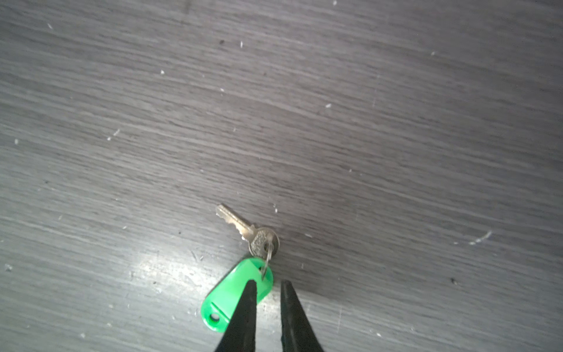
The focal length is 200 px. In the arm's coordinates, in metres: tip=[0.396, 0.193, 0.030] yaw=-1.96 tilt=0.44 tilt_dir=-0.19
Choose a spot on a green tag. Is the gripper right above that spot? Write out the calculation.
Green tag: at (221, 299)
Spot straight below the gripper: (269, 275)
Offset right in the image ≈ -0.026 m
Offset up in the image ≈ -0.014 m
Image right, in the arm's axes = (cos(yaw), sin(yaw)) = (cos(-1.96), sin(-1.96)) = (-0.379, -0.925)
Image up, in the arm's axes = (-sin(yaw), cos(yaw)) = (0.925, -0.379)
Move = offset right * image right + offset up * image up = -0.026 * (-0.379, -0.925) + (-0.014) * (0.925, -0.379) = (-0.003, 0.029) m
Target = tip + move = (0.396, 0.193) + (-0.003, 0.029) = (0.393, 0.222) m
Length of the move = sqrt((-0.003)^2 + 0.029^2) = 0.029 m
Lined up (within 0.02 m)? 0.029 >= 0.02, so no
